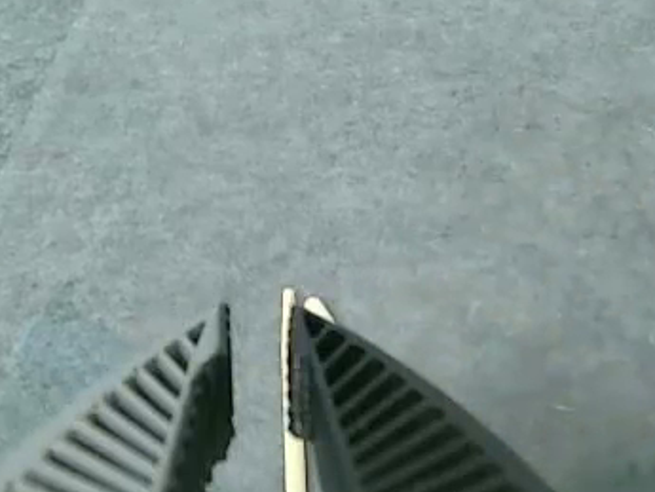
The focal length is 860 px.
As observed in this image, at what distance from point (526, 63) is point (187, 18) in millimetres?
142

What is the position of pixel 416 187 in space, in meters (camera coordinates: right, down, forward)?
(0.030, -0.020, 0.291)

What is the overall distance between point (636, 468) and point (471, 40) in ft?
0.556

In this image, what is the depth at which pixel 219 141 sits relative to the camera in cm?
31.4

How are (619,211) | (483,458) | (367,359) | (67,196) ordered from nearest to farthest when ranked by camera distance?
1. (483,458)
2. (367,359)
3. (619,211)
4. (67,196)

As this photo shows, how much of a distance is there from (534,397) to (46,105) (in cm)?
21.7

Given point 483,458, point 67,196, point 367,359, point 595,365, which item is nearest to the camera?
point 483,458

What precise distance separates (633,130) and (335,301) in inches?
4.68

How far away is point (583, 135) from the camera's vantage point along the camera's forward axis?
0.968 feet

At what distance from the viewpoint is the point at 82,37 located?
359 millimetres

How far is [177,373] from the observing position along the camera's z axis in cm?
11.0

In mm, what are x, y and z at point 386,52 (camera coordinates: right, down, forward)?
(23, -75, 330)

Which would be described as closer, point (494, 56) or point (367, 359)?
point (367, 359)

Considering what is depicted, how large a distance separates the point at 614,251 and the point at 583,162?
3.6 centimetres

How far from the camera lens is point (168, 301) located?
277 mm

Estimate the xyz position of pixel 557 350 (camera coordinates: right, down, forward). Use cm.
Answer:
(6.6, 3.0, 25.2)

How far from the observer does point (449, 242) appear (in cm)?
27.7

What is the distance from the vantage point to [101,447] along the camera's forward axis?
97 mm

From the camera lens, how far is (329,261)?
27.8cm

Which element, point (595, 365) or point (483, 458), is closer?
point (483, 458)

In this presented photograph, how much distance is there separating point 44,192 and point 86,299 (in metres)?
0.053

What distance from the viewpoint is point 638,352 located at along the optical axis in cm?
24.9

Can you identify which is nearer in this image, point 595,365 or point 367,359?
point 367,359
